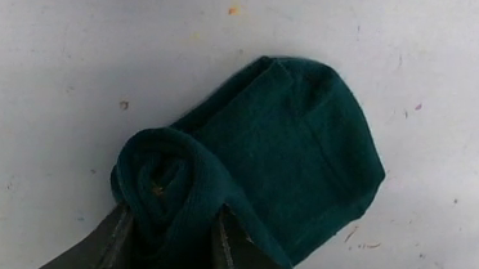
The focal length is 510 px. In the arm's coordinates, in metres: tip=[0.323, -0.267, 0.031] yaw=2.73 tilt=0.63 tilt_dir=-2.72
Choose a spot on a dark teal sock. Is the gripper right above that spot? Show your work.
Dark teal sock: at (278, 148)
Spot straight below the gripper: (177, 212)
Offset right in the picture ≈ 0.042 m
Offset up in the picture ≈ 0.008 m
Picture right, in the arm's axes = (cos(yaw), sin(yaw)) = (cos(2.73), sin(2.73)) = (-0.916, 0.400)
Picture up, in the arm's axes = (-sin(yaw), cos(yaw)) = (-0.400, -0.916)
Move = offset right × picture right + offset up × picture up = 0.042 × (-0.916, 0.400) + 0.008 × (-0.400, -0.916) = (-0.042, 0.009) m
Target = tip + move = (0.323, -0.267) + (-0.042, 0.009) = (0.281, -0.258) m
Length of the move = √((-0.042)² + 0.009²) = 0.043 m
Lined up (within 0.02 m)? 0.043 ≥ 0.02, so no
